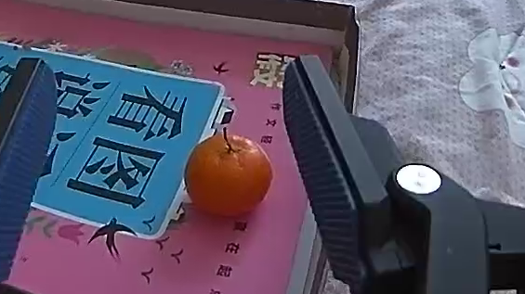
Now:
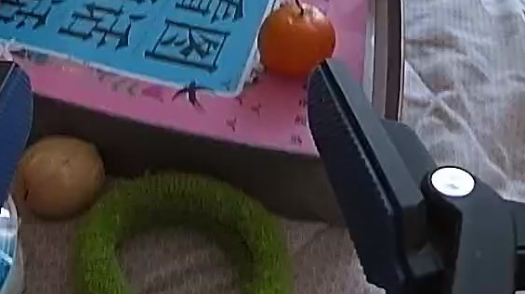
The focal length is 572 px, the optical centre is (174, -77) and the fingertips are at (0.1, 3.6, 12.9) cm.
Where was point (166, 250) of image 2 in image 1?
out of view
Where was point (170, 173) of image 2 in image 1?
out of view
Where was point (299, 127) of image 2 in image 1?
[221, 276]
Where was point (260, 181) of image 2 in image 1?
out of view
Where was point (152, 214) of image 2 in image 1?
out of view
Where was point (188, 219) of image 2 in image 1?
out of view
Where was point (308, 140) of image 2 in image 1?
out of view
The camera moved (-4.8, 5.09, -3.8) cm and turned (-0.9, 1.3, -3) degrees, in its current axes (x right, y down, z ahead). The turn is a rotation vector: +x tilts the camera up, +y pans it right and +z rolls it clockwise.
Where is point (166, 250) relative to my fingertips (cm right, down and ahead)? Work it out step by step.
In image 1: out of view, so can't triangulate
Depth ≈ 18.6 cm
Right of the camera ≈ -0.3 cm
Down from the camera ≈ 12.0 cm
From the fingertips = (right, down, depth) − fingertips = (-0.3, 12.0, 18.6) − (0.1, 3.6, 12.9) = (-0.4, 8.4, 5.7) cm
If I closed now, would that point be between the fingertips? no
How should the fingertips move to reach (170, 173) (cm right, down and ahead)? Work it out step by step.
In image 1: out of view, so can't triangulate
Depth ≈ 19.5 cm
Right of the camera ≈ -0.1 cm
Down from the camera ≈ 9.2 cm
From the fingertips = (right, down, depth) − fingertips = (-0.1, 9.2, 19.5) − (0.1, 3.6, 12.9) = (-0.2, 5.6, 6.6) cm
If I closed now, would that point be between the fingertips? no
